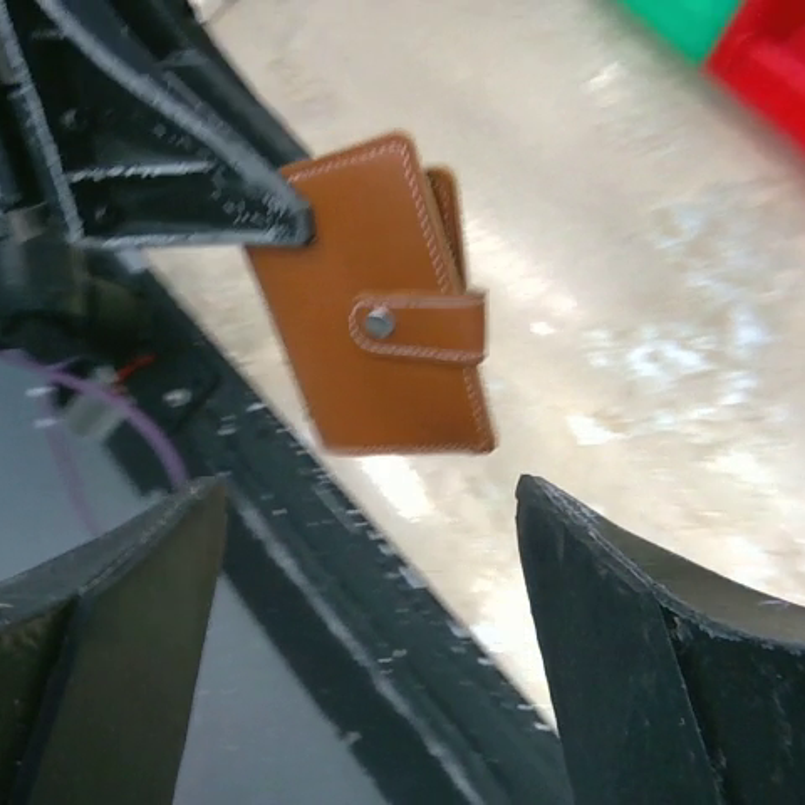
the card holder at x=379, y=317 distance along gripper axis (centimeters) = 7
